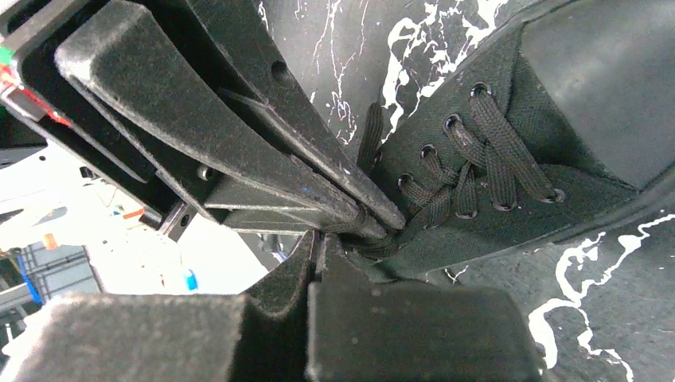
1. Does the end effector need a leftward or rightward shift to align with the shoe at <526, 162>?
Right.
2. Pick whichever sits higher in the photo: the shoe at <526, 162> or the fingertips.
The shoe at <526, 162>.
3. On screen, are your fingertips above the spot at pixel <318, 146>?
No.
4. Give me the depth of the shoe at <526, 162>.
12.2 cm.
